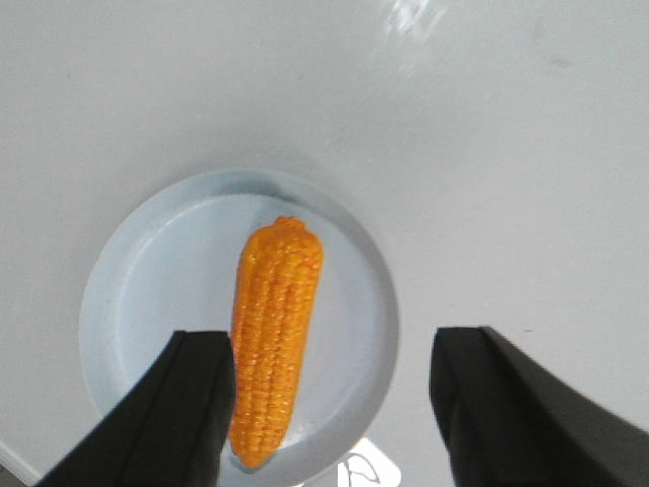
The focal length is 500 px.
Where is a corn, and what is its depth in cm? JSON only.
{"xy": [271, 335], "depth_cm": 26.9}
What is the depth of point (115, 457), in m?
0.075
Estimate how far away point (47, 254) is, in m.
0.309
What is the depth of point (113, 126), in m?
0.308
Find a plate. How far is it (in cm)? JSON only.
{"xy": [132, 295], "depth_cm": 30.3}
